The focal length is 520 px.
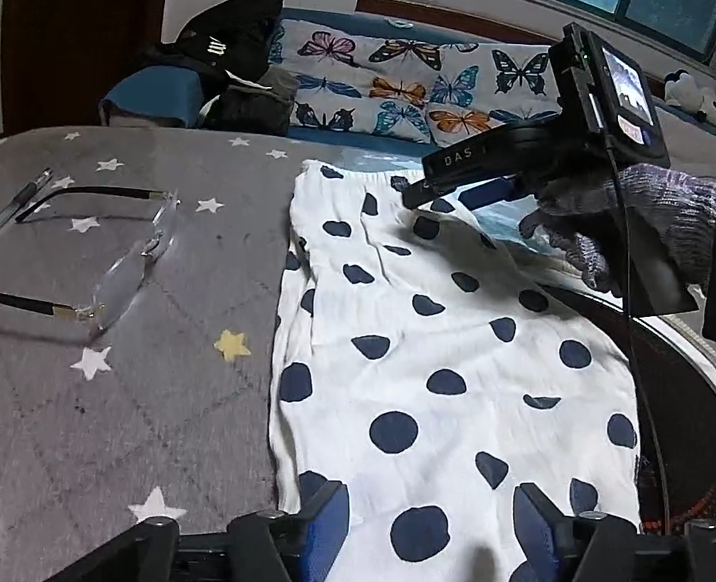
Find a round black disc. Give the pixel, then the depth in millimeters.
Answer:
(684,422), 264 millimeters

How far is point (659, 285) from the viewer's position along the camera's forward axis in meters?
0.27

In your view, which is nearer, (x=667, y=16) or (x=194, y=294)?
(x=194, y=294)

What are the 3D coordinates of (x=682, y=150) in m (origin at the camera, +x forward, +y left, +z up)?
(1.764, -1.295, 0.635)

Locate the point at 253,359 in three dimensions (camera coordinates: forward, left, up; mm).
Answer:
(255, 53, -33)

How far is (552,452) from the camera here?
207 mm

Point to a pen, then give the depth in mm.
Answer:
(7,215), 339 mm

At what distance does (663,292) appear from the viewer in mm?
266

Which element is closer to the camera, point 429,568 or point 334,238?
point 429,568

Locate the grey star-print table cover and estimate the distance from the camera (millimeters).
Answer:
[83,422], 206 millimeters

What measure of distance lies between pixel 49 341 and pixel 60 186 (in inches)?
8.48

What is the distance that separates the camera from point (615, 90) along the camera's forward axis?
266mm

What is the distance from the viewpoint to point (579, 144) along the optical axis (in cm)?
26.5

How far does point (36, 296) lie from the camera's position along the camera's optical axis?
0.894 feet

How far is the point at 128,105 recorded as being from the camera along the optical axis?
1171 mm

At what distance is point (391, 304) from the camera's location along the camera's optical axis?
0.29 metres

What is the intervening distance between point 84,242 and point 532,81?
5.787ft

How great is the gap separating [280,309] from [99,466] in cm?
13.5

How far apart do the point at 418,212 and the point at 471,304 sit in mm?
105

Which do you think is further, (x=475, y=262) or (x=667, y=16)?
(x=667, y=16)
